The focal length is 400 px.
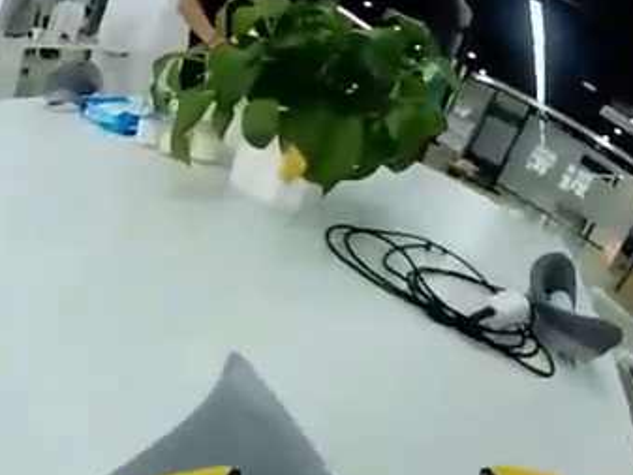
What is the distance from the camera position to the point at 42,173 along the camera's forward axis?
0.389 meters

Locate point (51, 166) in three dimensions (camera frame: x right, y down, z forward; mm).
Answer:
(-334, -100, 413)

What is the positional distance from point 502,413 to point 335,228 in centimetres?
31.8

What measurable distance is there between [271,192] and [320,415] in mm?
354

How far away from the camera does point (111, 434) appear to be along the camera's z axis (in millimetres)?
167

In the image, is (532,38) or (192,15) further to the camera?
(532,38)

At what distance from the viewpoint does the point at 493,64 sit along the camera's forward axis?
16.389 feet

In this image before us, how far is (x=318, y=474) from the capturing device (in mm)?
188

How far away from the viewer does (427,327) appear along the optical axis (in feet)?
1.241

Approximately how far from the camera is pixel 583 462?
0.247 meters

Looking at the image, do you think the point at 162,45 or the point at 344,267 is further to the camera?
the point at 162,45

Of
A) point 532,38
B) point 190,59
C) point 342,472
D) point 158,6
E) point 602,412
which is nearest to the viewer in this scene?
point 342,472

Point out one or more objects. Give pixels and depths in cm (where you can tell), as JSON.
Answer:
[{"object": "potted plant", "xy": [305, 79], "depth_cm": 42.0}, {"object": "coiled black cable", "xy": [429, 275]}]

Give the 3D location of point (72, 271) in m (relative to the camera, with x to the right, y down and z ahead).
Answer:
(-0.192, 0.019, 0.268)

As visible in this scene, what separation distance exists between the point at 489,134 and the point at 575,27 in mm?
2248

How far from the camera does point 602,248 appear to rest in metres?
4.496

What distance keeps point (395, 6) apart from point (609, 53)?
9.050ft

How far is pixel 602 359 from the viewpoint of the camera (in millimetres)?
468
